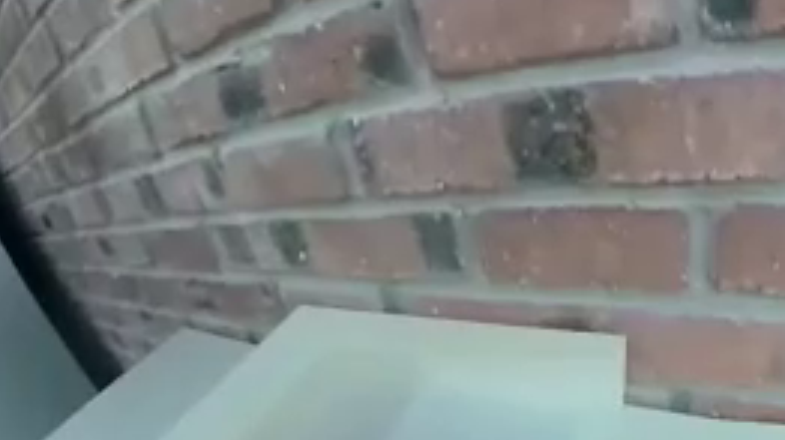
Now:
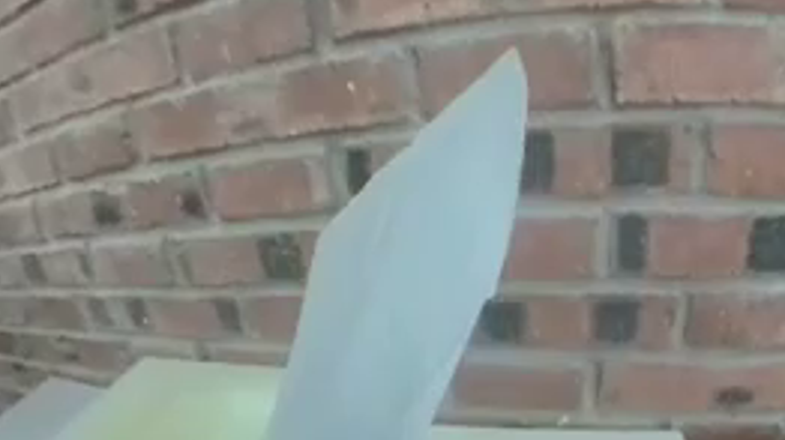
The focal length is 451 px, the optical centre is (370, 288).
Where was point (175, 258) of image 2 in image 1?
[350, 154]
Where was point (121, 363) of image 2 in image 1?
[268, 313]
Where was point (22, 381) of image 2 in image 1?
[152, 332]
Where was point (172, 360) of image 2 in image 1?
[340, 311]
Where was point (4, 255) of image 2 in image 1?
[114, 183]
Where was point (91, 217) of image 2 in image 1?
[219, 107]
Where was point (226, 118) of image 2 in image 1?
out of view
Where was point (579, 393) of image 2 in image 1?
out of view
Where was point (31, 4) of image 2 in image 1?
out of view
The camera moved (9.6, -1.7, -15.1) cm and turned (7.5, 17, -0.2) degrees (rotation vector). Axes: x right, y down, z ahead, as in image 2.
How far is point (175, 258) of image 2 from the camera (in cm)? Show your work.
Match in image 1: (350, 154)
Lens distortion: too large to triangulate
Depth by eye ≈ 40.7 cm
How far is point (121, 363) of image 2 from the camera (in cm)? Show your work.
Match in image 1: (268, 313)
Lens distortion: too large to triangulate
Depth by eye ≈ 50.7 cm
